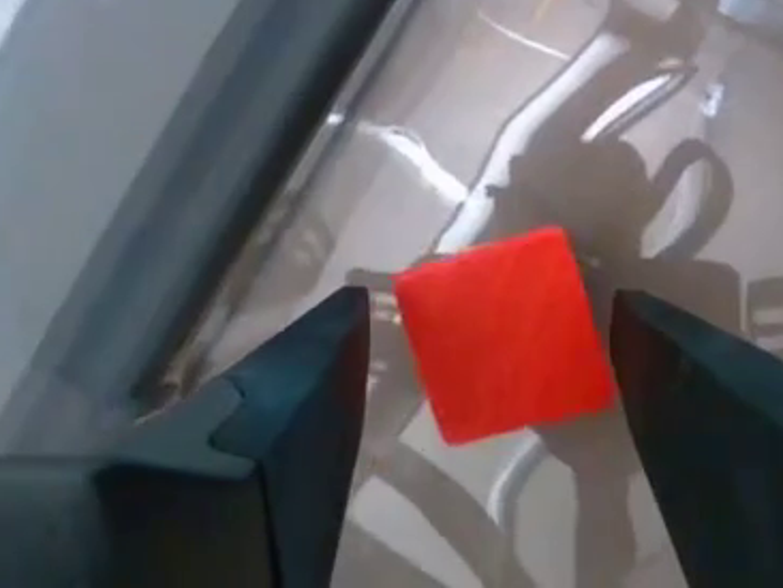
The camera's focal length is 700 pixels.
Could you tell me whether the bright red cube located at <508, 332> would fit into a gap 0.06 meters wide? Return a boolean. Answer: true
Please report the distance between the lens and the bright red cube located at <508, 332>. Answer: Its depth is about 11 centimeters.
